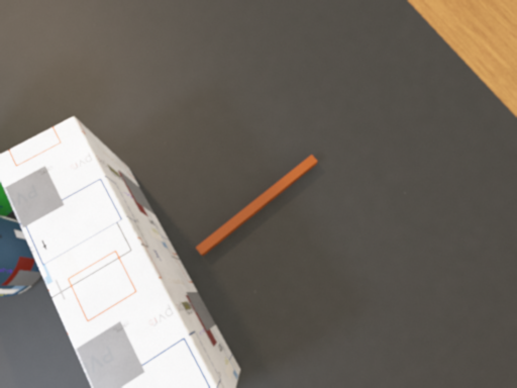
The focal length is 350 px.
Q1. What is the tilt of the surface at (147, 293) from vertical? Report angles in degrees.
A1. 90

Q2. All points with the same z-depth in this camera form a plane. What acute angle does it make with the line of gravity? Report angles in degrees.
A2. 74

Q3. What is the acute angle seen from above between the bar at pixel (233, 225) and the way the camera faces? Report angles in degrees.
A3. 52

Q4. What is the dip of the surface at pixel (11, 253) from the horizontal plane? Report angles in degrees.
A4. 90

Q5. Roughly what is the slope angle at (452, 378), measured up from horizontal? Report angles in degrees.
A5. 0

